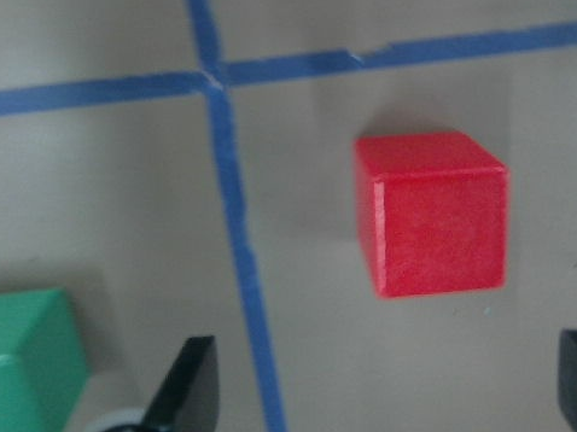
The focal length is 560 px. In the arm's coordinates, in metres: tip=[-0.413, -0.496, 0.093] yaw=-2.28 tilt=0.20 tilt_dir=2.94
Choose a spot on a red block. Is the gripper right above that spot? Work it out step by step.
Red block: at (431, 191)
Spot straight below the gripper: (346, 214)
Gap right in the image ≈ 0.024 m
Gap up in the image ≈ 0.031 m
Image right, in the arm's axes = (cos(yaw), sin(yaw)) = (cos(-2.28), sin(-2.28)) = (-0.651, -0.759)
Image up, in the arm's axes = (-sin(yaw), cos(yaw)) = (0.759, -0.651)
Move = gap right × image right + gap up × image up = 0.024 × (-0.651, -0.759) + 0.031 × (0.759, -0.651) = (0.008, -0.038) m
New position = tip + move = (-0.413, -0.496) + (0.008, -0.038) = (-0.405, -0.534) m
Distance to move = √(0.008² + (-0.038)²) = 0.039 m
Lined up (within 0.02 m)? 0.039 ≥ 0.02, so no
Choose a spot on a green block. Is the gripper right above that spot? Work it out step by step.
Green block: at (18, 369)
Spot straight below the gripper: (346, 214)
Gap right in the image ≈ -0.126 m
Gap up in the image ≈ -0.033 m
Image right, in the arm's axes = (cos(yaw), sin(yaw)) = (cos(-2.28), sin(-2.28)) = (-0.651, -0.759)
Image up, in the arm's axes = (-sin(yaw), cos(yaw)) = (0.759, -0.651)
Move = gap right × image right + gap up × image up = -0.126 × (-0.651, -0.759) + (-0.033) × (0.759, -0.651) = (0.057, 0.117) m
New position = tip + move = (-0.413, -0.496) + (0.057, 0.117) = (-0.356, -0.379) m
Distance to move = √(0.057² + 0.117²) = 0.130 m
Lined up (within 0.02 m)? 0.130 ≥ 0.02, so no
